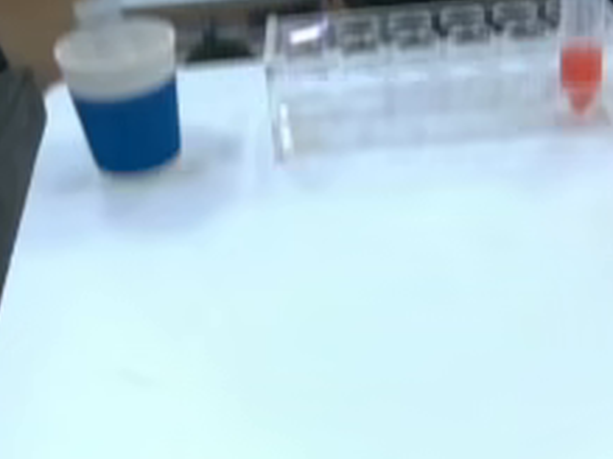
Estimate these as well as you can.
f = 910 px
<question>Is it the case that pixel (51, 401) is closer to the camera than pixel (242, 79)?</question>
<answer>yep</answer>
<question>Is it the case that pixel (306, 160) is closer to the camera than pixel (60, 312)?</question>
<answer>nope</answer>
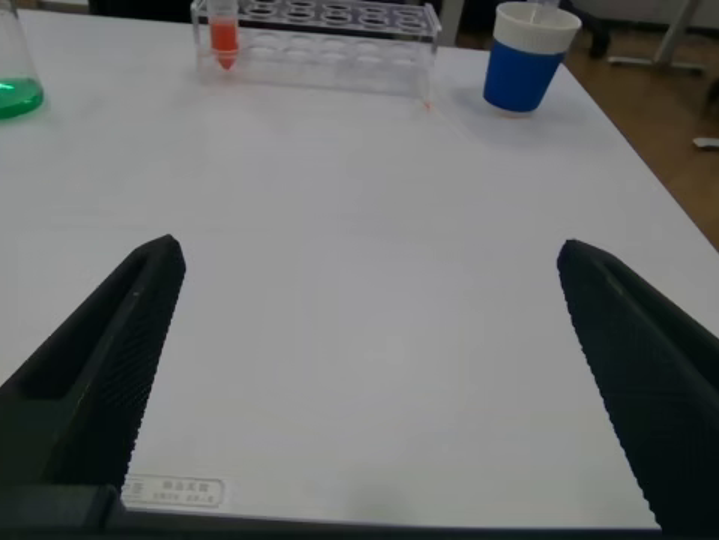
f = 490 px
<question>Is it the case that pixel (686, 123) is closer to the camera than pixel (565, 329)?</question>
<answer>nope</answer>
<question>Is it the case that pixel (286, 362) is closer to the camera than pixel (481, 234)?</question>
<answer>yep</answer>
